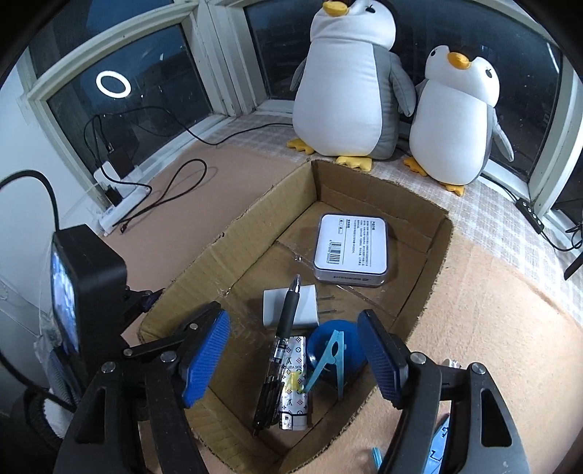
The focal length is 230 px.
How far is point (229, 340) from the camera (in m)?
0.203
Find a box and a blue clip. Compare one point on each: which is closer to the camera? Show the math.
Box: pixel (351, 247), depth ≈ 20.4 cm
Blue clip: pixel (327, 357), depth ≈ 15.6 cm
Compare the depths: 15.6 < 20.4
Closer: blue clip
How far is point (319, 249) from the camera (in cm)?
20.9
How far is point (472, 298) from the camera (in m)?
0.182
